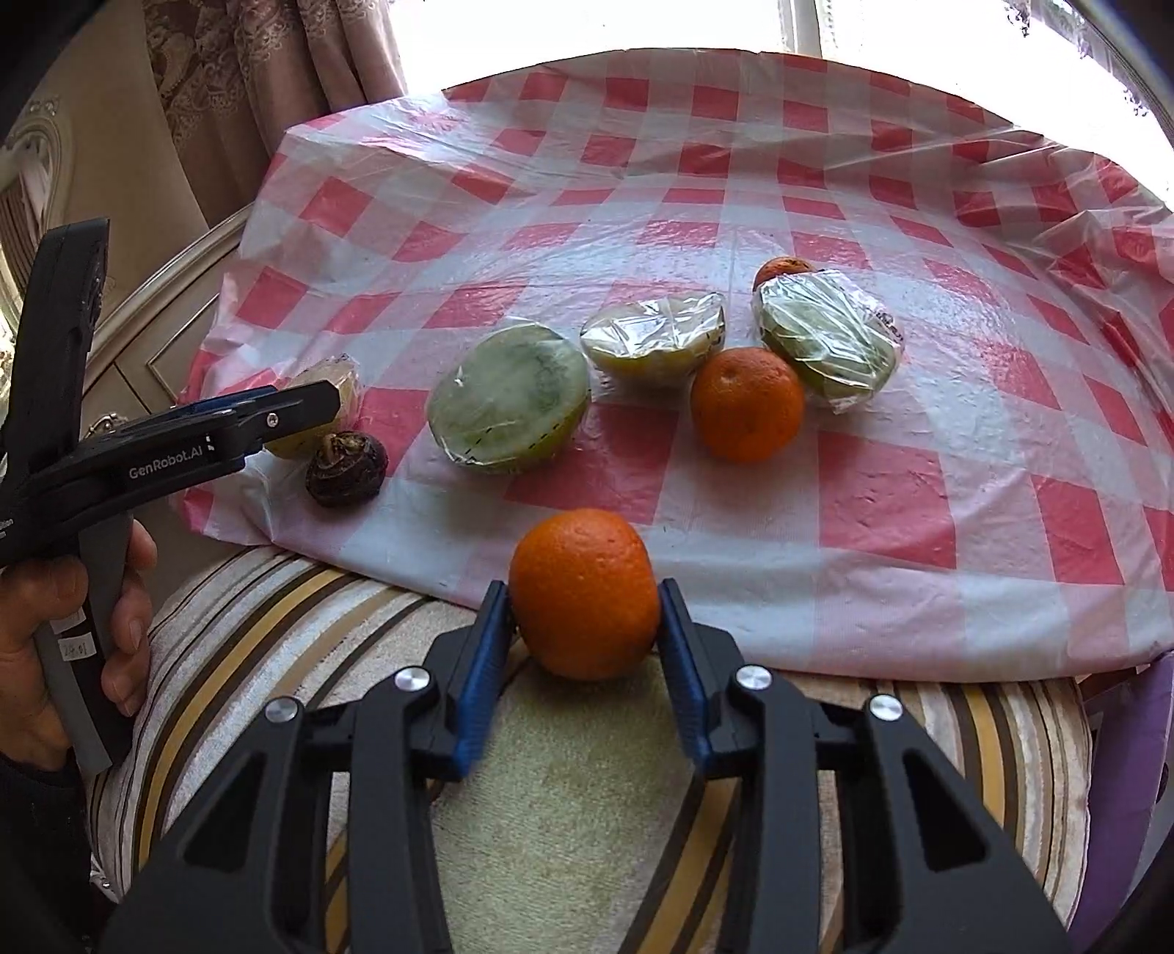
Looking at the picture, what's the actual width of the orange? Answer: 3.5 cm
